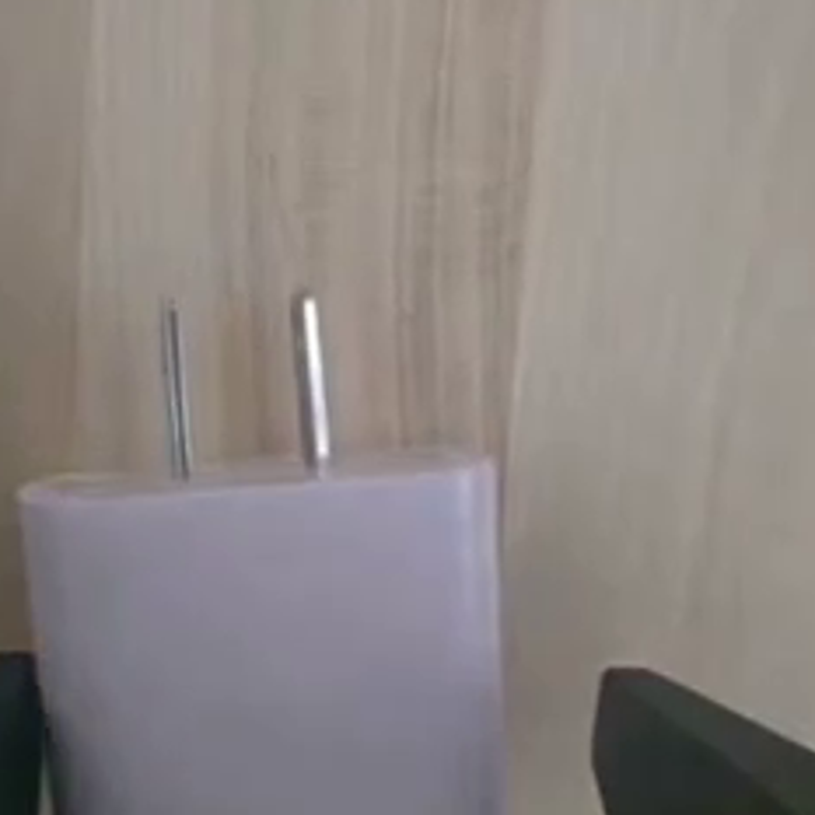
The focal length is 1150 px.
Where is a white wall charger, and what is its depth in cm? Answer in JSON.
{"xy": [267, 708], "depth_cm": 9.4}
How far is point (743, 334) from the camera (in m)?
0.12
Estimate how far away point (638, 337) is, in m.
0.12
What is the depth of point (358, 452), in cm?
11.4
